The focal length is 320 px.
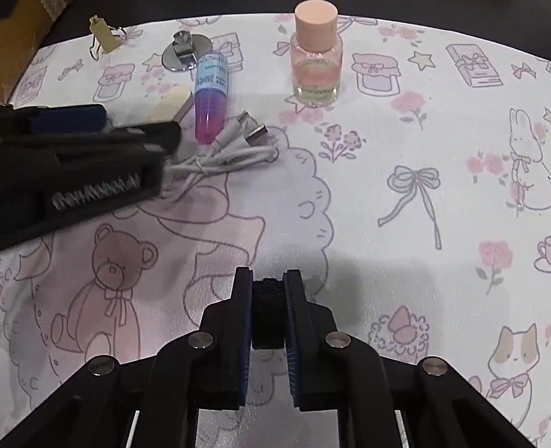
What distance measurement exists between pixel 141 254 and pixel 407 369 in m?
0.14

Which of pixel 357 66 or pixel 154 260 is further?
pixel 357 66

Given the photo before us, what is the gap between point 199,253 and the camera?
0.16m

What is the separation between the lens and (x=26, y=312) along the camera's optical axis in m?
0.15

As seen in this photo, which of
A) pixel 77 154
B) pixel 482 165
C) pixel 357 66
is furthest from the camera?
pixel 357 66

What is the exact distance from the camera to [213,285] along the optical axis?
152 millimetres

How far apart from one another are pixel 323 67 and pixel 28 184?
138 mm

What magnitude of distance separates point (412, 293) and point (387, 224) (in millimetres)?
36

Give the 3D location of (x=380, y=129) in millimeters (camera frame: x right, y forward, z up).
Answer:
(60, 167, 52)

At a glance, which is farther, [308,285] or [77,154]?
[308,285]

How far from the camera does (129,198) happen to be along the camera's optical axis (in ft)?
0.32

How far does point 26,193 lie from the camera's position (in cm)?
6.2

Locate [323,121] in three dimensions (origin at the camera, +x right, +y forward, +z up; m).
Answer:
(0.027, 0.172, 0.057)

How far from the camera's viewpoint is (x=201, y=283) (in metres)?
0.15

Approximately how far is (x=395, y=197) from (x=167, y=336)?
135 millimetres

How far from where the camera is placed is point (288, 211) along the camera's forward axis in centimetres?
15.9

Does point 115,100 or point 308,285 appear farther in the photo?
point 115,100

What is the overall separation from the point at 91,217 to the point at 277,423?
0.395 feet

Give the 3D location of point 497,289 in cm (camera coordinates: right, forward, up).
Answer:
(11.6, 13.6, -3.7)

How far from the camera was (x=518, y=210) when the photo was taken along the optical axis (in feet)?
0.48

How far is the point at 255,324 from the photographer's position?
10.7 centimetres

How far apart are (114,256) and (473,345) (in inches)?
7.71

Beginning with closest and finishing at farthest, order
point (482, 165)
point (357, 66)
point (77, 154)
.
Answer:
point (77, 154) → point (482, 165) → point (357, 66)
